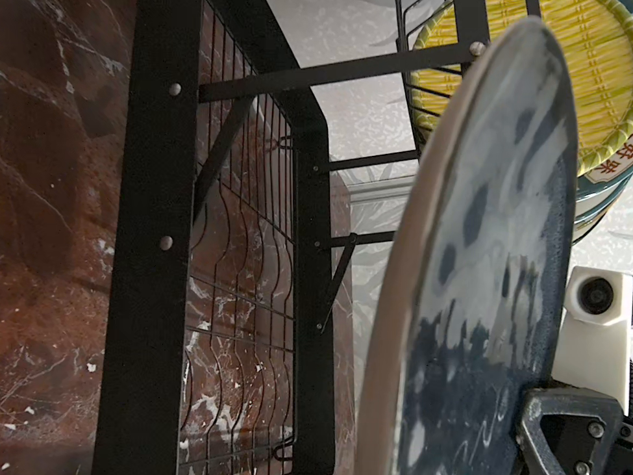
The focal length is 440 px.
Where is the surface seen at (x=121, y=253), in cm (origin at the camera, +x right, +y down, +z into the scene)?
(-11.1, 1.0, 27.5)

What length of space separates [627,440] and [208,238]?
1.171 ft

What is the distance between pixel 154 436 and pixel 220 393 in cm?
18.0

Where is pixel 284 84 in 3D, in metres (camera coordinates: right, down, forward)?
(-0.016, -0.085, 0.281)

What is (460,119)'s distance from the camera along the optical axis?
7.2cm

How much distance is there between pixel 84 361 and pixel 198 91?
169mm

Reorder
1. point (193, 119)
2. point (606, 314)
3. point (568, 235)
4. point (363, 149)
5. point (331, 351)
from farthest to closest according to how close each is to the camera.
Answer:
point (363, 149) > point (331, 351) > point (193, 119) > point (606, 314) > point (568, 235)

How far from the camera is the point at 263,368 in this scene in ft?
1.60

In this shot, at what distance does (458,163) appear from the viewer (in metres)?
0.07

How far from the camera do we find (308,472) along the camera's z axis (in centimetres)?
45.8

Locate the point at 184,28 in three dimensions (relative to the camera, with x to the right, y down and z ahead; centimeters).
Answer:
(-8.2, -12.4, 31.4)

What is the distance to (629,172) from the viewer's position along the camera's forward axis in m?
0.29

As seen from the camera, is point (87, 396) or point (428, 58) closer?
point (428, 58)

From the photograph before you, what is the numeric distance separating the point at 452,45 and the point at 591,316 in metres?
0.17

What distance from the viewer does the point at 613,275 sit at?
0.782ft

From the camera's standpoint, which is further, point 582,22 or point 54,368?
point 582,22

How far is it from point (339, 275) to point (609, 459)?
34.1 centimetres

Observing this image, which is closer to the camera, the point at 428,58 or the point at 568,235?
the point at 568,235

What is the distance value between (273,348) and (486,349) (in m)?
0.41

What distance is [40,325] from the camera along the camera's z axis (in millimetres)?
255

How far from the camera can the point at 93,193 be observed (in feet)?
1.00

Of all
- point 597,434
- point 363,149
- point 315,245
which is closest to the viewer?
point 597,434

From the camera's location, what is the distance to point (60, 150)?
0.940 ft
